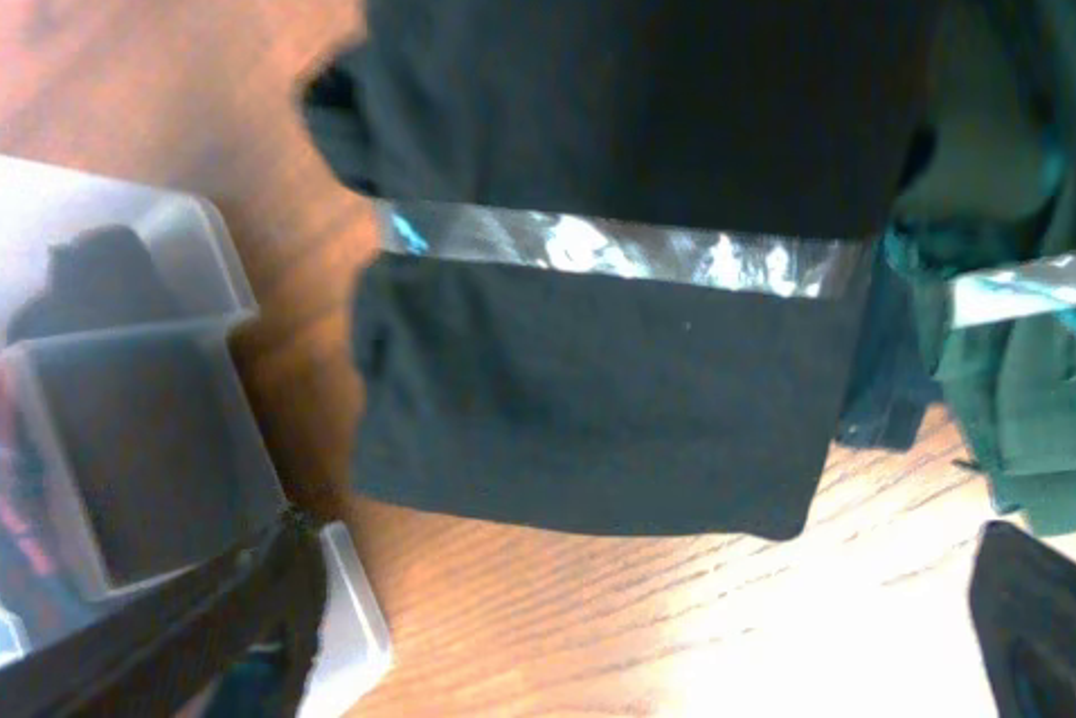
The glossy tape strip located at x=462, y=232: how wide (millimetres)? 12
